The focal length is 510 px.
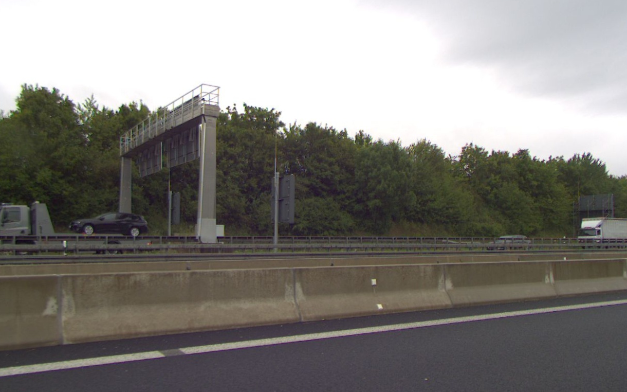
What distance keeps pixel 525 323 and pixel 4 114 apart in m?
47.6

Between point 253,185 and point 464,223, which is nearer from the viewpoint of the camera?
point 253,185

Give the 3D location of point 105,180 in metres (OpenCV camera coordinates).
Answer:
(-17.38, -1.27, 41.03)

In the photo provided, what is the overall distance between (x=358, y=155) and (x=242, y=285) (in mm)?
50523

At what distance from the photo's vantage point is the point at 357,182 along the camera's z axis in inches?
2306

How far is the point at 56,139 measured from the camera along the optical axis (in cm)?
3932

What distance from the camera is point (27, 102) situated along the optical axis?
4031 centimetres

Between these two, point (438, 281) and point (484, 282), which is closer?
point (438, 281)

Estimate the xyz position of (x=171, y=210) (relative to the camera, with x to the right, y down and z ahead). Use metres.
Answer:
(-11.90, 1.12, 41.48)

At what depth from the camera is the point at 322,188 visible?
55.4m

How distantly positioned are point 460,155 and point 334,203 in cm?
3123

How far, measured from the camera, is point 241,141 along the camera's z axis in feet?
170

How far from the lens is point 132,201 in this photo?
137 feet

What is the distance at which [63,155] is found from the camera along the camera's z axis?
39.1 m

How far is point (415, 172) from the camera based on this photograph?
223ft

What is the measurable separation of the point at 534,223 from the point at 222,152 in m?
48.4

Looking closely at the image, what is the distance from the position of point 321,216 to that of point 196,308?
154 ft

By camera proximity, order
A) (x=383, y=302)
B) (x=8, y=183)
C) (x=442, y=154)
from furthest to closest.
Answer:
(x=442, y=154)
(x=8, y=183)
(x=383, y=302)

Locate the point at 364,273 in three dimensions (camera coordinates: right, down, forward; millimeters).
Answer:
(870, 1319, 8953)

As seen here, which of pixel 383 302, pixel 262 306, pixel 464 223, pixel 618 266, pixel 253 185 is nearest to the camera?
pixel 262 306

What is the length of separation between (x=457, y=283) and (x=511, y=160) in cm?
7399

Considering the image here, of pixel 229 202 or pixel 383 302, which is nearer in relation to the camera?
pixel 383 302

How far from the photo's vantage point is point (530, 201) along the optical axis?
3145 inches
